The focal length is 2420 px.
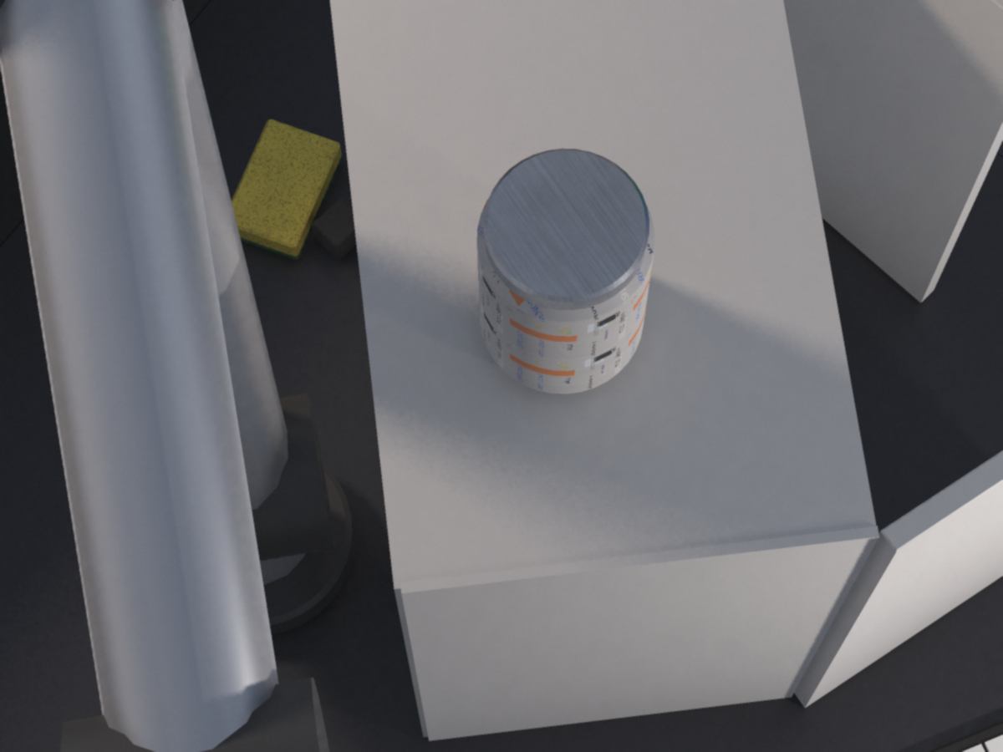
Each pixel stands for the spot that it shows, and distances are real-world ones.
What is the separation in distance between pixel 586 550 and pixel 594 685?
0.304m

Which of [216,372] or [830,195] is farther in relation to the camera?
[830,195]

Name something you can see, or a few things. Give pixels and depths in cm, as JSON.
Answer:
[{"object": "sponge", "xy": [284, 188], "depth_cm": 177.0}]

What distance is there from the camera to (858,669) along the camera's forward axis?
65.45 inches

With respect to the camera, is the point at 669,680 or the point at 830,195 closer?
the point at 669,680

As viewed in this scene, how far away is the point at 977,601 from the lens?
5.558ft

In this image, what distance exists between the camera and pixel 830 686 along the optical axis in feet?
5.398

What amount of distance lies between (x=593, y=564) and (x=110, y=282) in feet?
1.114

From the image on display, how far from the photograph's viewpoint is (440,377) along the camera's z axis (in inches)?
51.17

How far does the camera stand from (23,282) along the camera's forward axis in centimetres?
177.5

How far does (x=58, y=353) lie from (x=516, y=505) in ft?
1.007

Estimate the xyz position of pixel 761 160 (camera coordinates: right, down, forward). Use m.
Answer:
(0.144, -0.119, 1.340)

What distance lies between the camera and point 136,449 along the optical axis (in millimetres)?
1045

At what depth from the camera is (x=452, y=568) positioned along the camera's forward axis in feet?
4.152

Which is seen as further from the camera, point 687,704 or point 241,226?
point 241,226

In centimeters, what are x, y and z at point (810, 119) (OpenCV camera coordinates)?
(21.4, -17.8, 167.4)

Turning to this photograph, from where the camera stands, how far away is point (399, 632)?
1.689 metres

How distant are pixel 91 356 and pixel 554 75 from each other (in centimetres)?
40.6
